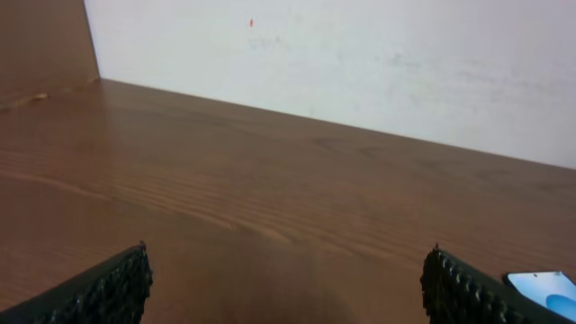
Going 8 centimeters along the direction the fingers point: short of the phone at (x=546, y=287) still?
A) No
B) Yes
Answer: B
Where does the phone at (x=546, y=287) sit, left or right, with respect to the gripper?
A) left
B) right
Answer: B
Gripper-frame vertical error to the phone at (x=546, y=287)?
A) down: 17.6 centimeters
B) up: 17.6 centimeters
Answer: A
